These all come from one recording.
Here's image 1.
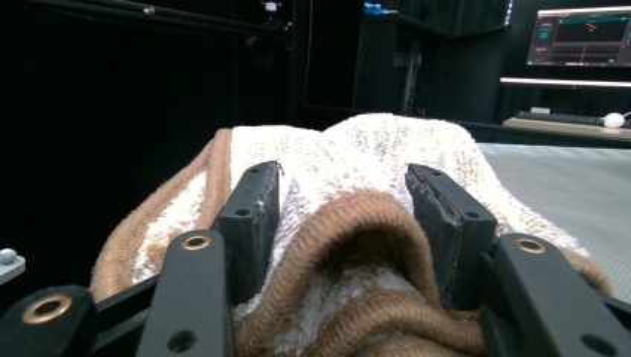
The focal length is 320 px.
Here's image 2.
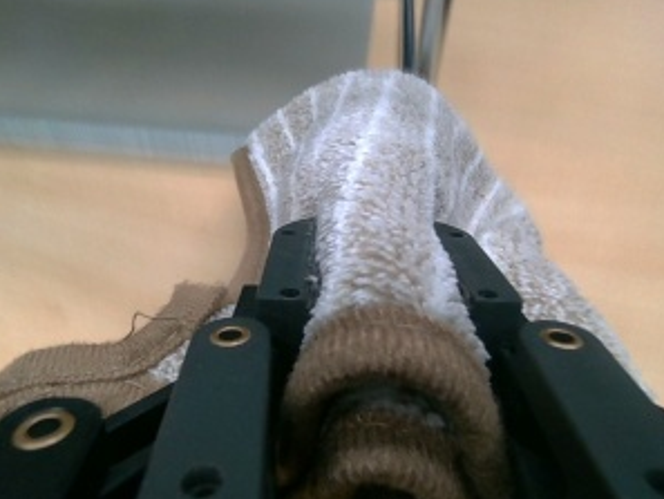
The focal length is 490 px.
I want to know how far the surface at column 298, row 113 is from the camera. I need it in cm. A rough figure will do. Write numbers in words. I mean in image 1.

one hundred fifty-three centimetres

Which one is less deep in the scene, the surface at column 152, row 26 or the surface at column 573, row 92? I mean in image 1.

the surface at column 152, row 26

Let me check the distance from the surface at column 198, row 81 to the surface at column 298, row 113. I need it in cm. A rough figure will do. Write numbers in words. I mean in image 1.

forty-eight centimetres

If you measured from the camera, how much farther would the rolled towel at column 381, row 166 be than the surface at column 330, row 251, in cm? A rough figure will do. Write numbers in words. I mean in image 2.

three centimetres

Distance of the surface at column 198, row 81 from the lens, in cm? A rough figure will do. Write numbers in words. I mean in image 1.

one hundred twenty-three centimetres

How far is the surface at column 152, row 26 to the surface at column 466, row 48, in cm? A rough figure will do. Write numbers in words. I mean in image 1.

one hundred forty-two centimetres

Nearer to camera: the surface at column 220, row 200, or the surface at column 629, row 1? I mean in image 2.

the surface at column 220, row 200

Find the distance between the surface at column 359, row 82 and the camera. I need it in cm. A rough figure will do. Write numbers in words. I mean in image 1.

one hundred forty-six centimetres

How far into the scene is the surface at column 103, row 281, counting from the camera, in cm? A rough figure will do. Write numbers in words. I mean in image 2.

eighteen centimetres

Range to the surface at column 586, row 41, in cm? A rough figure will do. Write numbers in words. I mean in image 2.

thirty-four centimetres

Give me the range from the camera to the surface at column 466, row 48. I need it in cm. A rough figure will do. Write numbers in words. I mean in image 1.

one hundred sixty-one centimetres

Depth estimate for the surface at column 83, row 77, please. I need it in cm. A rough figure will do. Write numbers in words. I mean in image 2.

twenty-eight centimetres

